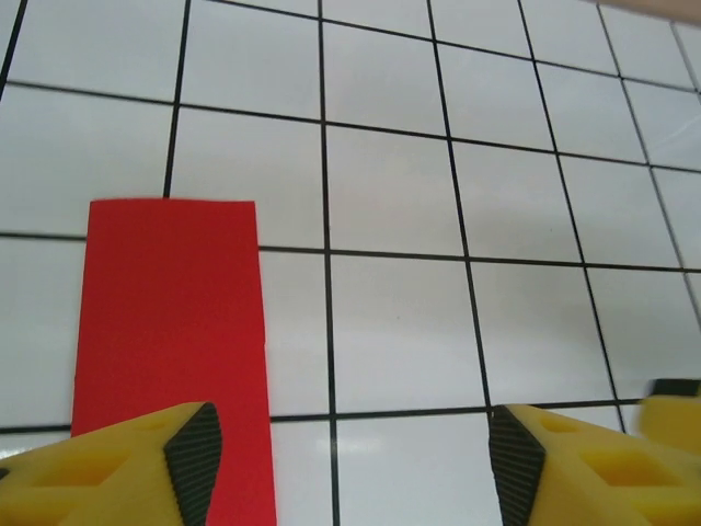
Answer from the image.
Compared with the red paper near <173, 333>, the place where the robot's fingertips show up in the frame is lower.
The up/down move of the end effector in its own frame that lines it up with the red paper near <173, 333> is 6.7 cm down.
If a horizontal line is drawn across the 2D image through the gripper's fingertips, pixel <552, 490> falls below it.
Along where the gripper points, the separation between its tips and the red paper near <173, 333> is 12.6 cm.
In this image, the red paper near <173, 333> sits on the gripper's left.
